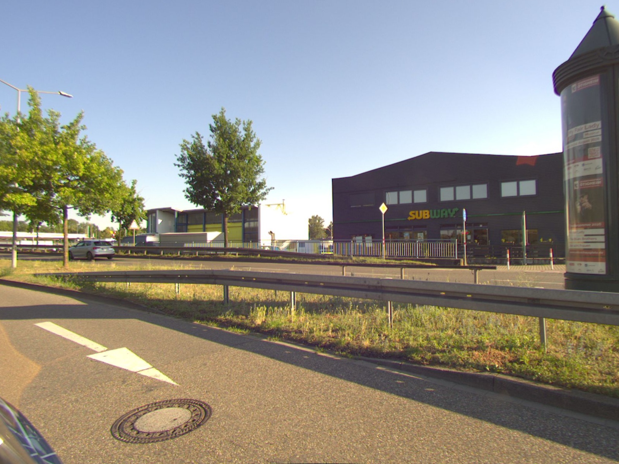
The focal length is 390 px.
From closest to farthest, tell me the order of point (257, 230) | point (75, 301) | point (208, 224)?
1. point (75, 301)
2. point (257, 230)
3. point (208, 224)

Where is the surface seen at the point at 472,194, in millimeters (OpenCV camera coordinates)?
(12298, -2724, 28607)

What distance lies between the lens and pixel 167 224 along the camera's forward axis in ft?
166

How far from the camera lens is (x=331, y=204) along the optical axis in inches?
1356

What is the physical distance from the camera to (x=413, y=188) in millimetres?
30813

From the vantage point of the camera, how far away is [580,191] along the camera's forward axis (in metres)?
6.75

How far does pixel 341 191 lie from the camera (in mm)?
34235

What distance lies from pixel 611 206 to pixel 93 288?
40.4ft

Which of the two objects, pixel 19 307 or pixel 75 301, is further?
pixel 75 301

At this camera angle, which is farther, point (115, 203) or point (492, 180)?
point (492, 180)

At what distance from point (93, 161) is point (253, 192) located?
11206 millimetres

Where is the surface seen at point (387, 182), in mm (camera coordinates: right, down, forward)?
(6493, -3989, 32002)

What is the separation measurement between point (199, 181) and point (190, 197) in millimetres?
2087

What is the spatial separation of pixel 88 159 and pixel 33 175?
2180 millimetres

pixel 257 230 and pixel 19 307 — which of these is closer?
pixel 19 307

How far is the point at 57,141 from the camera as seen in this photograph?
58.8 ft

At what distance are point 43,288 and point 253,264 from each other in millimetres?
12796

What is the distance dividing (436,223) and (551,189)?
806cm

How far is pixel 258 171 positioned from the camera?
2785cm

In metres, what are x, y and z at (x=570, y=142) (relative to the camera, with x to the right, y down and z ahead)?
(4.87, -1.63, 7.02)

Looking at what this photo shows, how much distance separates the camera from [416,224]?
30609 millimetres

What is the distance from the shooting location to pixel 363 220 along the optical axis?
33.0 metres

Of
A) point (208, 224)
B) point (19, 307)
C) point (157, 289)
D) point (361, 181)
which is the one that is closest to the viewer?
point (19, 307)
